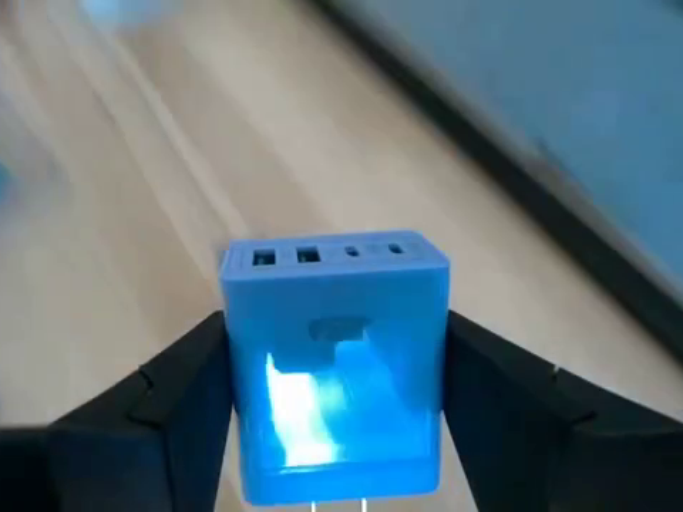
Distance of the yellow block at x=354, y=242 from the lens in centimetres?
I don't see any yellow block in this image.
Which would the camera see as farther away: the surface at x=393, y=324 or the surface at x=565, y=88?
The surface at x=565, y=88.
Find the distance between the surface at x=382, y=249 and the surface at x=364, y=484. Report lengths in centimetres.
5 cm.
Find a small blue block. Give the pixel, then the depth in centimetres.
x=332, y=361, 9 cm
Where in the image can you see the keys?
This photo doesn't show any keys.
